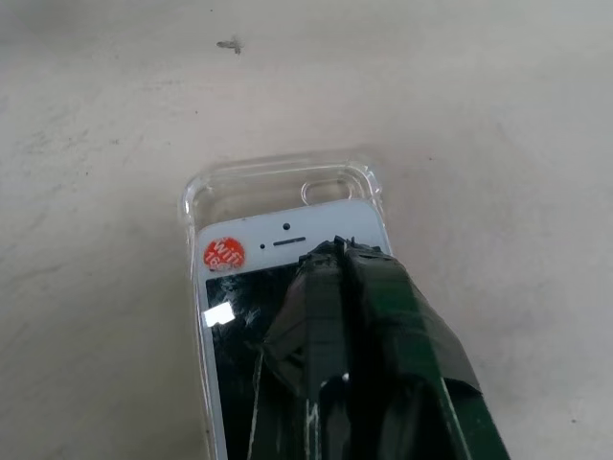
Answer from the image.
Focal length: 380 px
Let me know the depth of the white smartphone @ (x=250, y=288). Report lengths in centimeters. The camera is 9.0cm from the white smartphone @ (x=250, y=288).
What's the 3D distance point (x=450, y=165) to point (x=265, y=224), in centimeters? 5.6cm or so.
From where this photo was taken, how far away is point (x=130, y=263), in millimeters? I'd say 92mm.
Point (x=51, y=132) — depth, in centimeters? About 10.0cm.
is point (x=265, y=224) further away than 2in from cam Yes.
